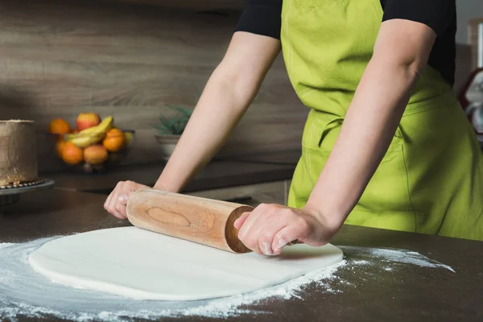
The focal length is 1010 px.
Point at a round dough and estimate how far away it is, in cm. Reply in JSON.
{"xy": [169, 266], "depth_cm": 166.6}
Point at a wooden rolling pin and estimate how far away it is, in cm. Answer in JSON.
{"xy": [187, 217], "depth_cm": 176.1}
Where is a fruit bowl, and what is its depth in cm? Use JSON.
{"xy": [91, 143], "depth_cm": 283.8}
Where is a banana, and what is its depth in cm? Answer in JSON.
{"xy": [91, 134], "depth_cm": 282.0}
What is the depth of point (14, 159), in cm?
200.6
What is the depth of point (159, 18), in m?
3.234
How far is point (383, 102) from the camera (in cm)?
169.8
